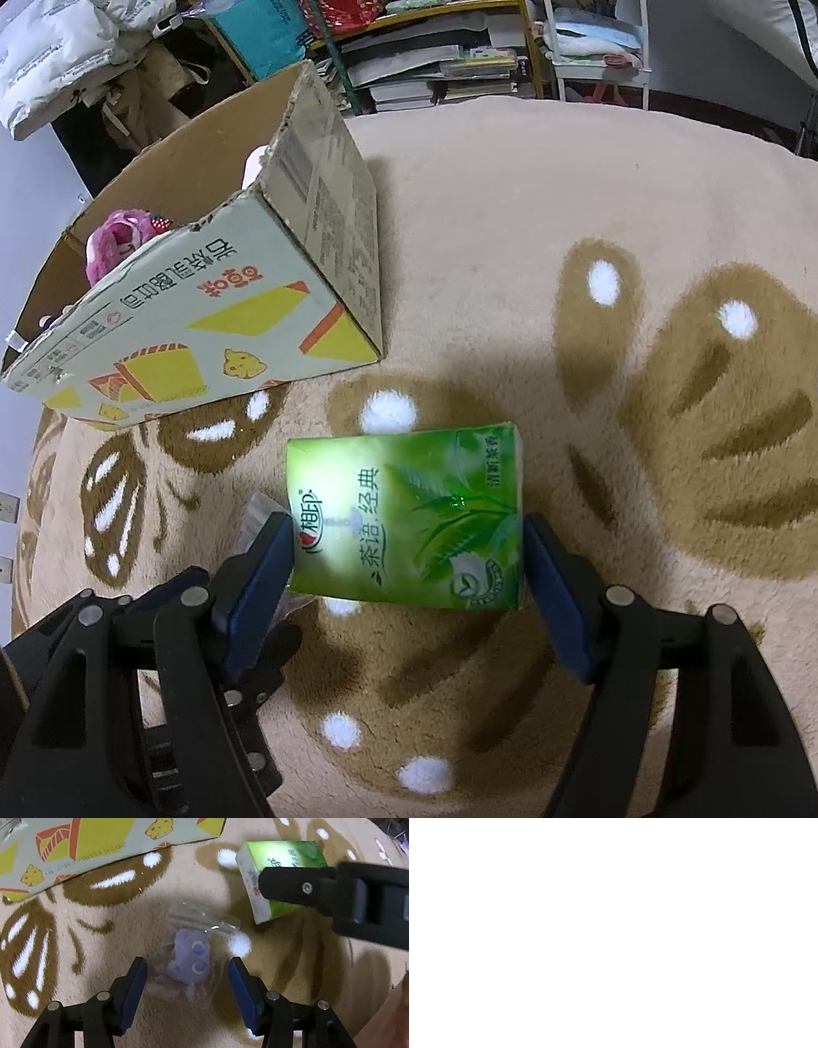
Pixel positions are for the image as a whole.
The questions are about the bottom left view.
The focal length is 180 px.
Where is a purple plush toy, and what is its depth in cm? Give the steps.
Pixel: (190, 958)
Edge pixels: (184, 983), (198, 930)
Size in pixels = √((198 − 184)² + (983 − 930)²) = 55 px
Real size ≈ 4.1 cm
Distance = focal length × real size ÷ size in pixels = 180 × 4.1 ÷ 55 = 13.4 cm
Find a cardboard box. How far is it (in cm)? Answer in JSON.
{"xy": [109, 821], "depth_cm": 11.0}
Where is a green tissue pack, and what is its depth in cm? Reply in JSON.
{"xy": [284, 856], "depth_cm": 10.3}
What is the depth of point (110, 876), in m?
0.155
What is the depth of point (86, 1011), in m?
0.061
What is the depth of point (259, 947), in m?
0.142
